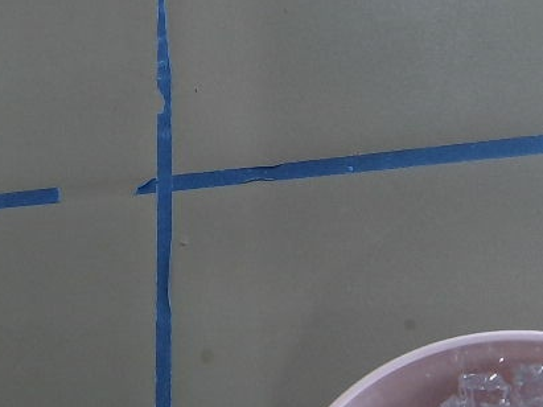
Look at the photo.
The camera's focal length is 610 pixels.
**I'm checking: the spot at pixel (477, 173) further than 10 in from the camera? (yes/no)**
Yes

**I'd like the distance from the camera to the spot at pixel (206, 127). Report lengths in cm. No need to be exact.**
37 cm

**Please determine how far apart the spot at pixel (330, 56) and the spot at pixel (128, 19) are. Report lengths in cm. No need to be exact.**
14 cm

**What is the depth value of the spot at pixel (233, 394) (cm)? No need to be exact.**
34 cm

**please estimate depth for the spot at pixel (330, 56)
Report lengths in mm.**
363 mm

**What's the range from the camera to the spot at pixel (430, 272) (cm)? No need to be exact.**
33 cm

